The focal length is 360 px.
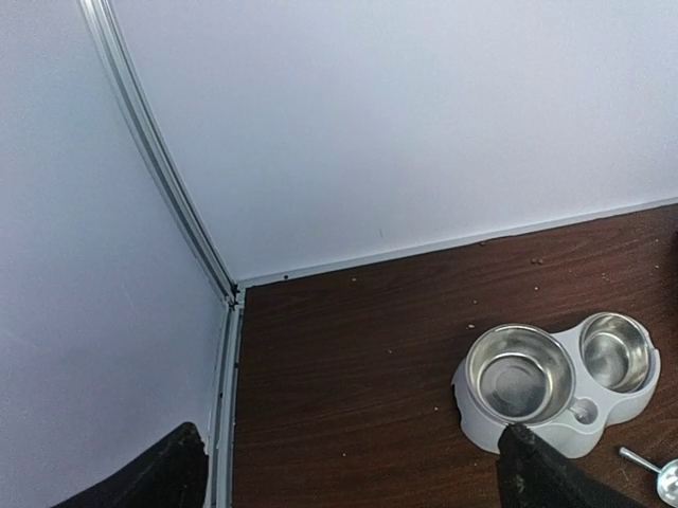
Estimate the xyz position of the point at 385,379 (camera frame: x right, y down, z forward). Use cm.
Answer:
(5.0, 15.6, 46.7)

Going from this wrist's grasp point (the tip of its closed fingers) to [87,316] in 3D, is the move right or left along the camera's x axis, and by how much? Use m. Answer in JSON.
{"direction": "left", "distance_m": 0.271}

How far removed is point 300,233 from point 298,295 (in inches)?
4.28

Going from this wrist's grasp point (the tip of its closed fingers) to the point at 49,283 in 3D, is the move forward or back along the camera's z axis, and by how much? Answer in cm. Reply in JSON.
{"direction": "forward", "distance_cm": 15.9}

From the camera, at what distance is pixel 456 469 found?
0.360 meters

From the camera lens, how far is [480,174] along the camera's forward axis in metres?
0.569

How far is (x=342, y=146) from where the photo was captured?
521 mm

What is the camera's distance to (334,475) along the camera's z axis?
1.248 feet

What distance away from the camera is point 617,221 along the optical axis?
603 mm

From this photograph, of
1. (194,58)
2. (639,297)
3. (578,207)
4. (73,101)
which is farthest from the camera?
(578,207)

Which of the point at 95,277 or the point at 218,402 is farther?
the point at 218,402

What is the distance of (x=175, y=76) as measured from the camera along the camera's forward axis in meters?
0.417

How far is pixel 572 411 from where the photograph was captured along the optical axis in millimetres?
335

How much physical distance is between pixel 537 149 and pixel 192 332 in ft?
2.155

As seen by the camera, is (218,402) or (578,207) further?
(578,207)

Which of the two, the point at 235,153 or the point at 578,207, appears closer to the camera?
the point at 235,153

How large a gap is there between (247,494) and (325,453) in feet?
0.381

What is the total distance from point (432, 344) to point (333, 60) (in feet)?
1.391

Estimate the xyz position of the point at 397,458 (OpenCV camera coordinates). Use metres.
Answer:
(0.060, 0.233, 0.383)

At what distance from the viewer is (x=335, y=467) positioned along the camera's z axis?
15.29 inches

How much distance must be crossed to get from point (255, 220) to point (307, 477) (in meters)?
0.411

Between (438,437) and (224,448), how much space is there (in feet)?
0.931

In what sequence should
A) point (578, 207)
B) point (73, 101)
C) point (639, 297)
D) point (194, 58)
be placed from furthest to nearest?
point (578, 207) → point (639, 297) → point (194, 58) → point (73, 101)

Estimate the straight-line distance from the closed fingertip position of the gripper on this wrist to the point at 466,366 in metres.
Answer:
0.332

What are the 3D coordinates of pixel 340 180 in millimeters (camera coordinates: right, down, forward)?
(-12, -136, 559)

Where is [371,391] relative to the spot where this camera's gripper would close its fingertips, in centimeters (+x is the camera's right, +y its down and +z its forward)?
(3.0, 11.7, 36.6)

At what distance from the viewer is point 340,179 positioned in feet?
1.829
